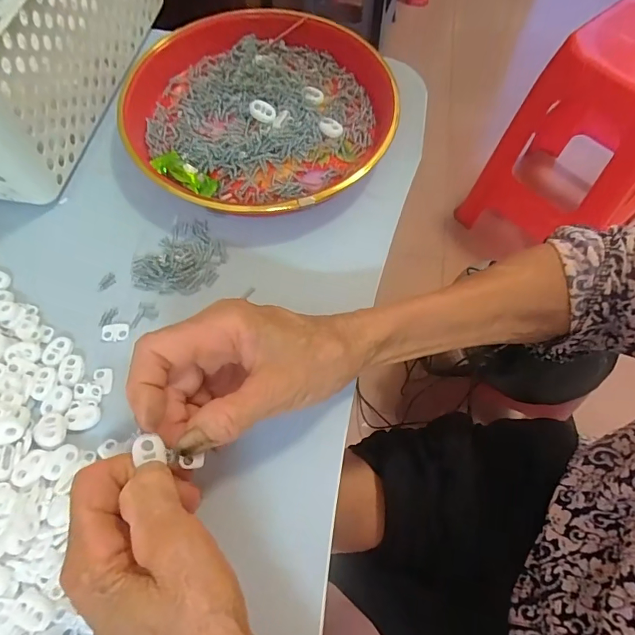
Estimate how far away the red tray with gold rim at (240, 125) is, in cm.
36.9
